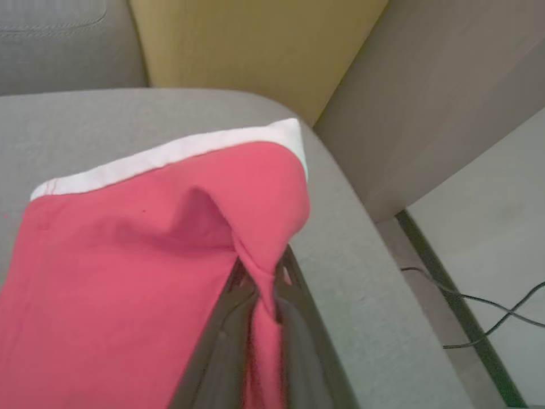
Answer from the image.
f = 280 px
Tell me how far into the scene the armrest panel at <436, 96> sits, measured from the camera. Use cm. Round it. 39
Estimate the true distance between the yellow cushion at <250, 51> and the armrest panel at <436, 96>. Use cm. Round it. 26
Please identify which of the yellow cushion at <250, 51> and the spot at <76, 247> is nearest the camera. spot at <76, 247>
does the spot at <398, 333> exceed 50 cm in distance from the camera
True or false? False.
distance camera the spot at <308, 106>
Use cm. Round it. 49
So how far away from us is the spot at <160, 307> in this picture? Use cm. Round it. 15
